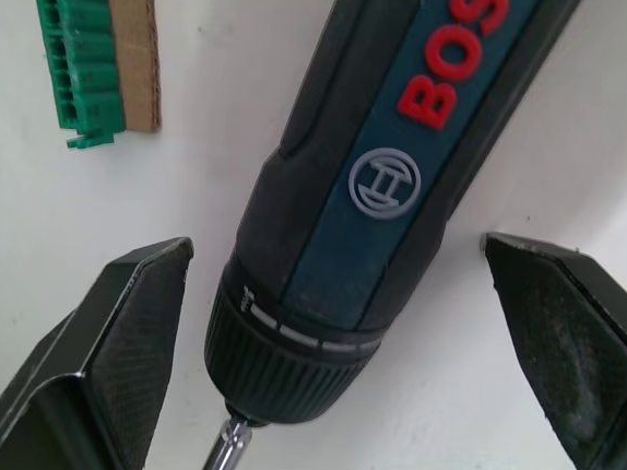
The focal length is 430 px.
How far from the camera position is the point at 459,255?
103 mm

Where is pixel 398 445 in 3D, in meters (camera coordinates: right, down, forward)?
(0.026, 0.065, 0.134)

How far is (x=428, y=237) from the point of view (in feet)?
0.27

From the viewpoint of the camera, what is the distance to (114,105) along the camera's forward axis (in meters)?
0.10

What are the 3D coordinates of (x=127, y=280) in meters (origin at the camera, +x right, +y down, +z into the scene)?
(-0.032, 0.008, 0.074)

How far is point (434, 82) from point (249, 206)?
4.5 cm

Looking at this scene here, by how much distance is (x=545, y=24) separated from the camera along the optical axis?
0.06 m

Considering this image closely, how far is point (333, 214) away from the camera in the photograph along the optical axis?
0.08 meters

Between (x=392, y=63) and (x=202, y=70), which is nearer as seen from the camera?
(x=392, y=63)

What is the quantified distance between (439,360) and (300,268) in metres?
0.05

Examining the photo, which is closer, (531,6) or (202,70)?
(531,6)

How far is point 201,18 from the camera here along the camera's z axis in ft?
0.32

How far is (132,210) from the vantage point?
128mm

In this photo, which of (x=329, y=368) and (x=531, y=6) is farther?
(x=329, y=368)

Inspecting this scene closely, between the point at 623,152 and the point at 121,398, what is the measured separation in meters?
0.11

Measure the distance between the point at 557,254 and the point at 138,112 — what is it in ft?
0.33

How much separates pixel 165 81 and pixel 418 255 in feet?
0.25

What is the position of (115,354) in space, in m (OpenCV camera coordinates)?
(-0.030, 0.018, 0.064)

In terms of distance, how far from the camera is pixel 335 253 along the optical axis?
8.1 cm

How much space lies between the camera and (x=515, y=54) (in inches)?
2.57

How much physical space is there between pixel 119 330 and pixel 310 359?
0.127 ft
